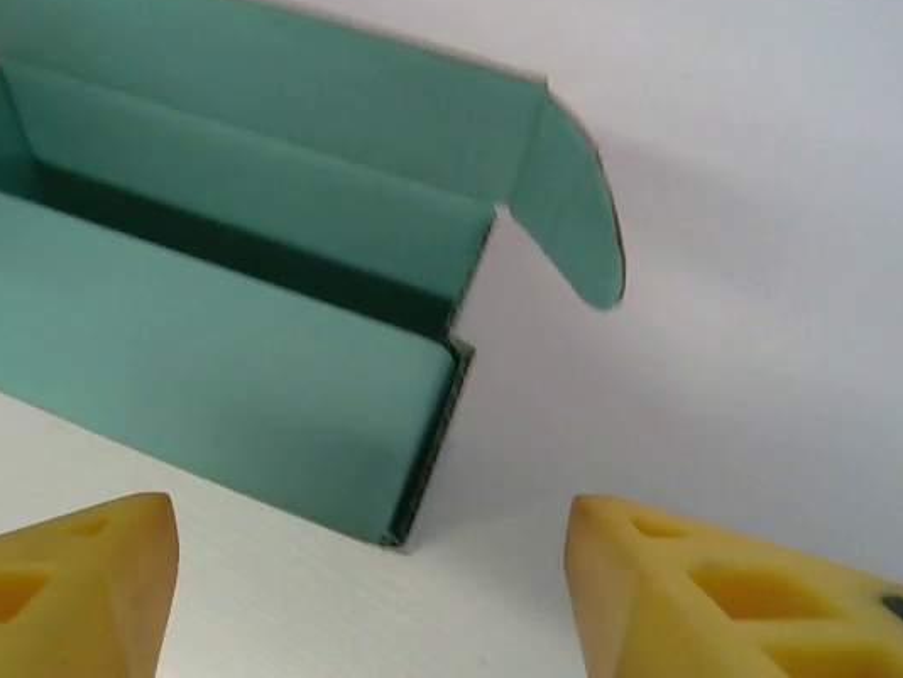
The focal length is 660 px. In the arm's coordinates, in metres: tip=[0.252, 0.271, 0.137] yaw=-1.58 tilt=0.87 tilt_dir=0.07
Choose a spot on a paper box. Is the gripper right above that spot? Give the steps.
Paper box: pixel (168, 357)
Going straight down, the gripper lands at: (393, 530)
Gap right in the picture ≈ -0.044 m
Gap up in the picture ≈ 0.034 m
Picture right, in the arm's axes = (cos(yaw), sin(yaw)) = (cos(-1.58), sin(-1.58)) = (-0.009, -1.000)
Picture up, in the arm's axes = (-sin(yaw), cos(yaw)) = (1.000, -0.009)
Move = gap right × picture right + gap up × picture up = -0.044 × (-0.009, -1.000) + 0.034 × (1.000, -0.009) = (0.034, 0.044) m
Goal = tip + move = (0.252, 0.271) + (0.034, 0.044) = (0.286, 0.315) m
Distance to move = √(0.034² + 0.044²) = 0.056 m
Lined up (within 0.02 m)? 0.056 ≥ 0.02, so no
